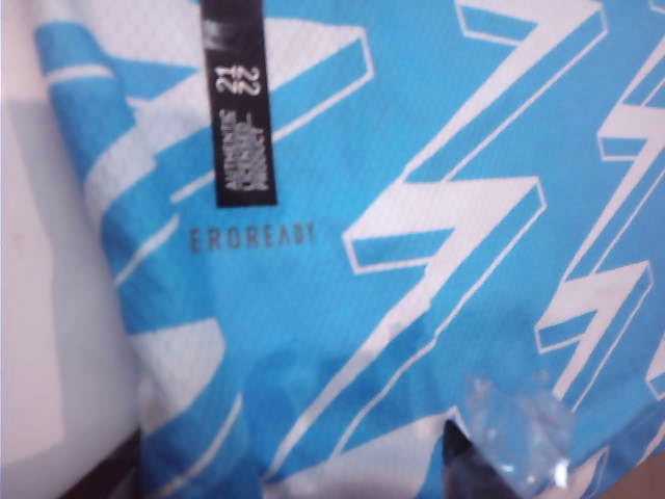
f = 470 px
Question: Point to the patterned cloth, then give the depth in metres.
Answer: column 415, row 209, 0.145 metres

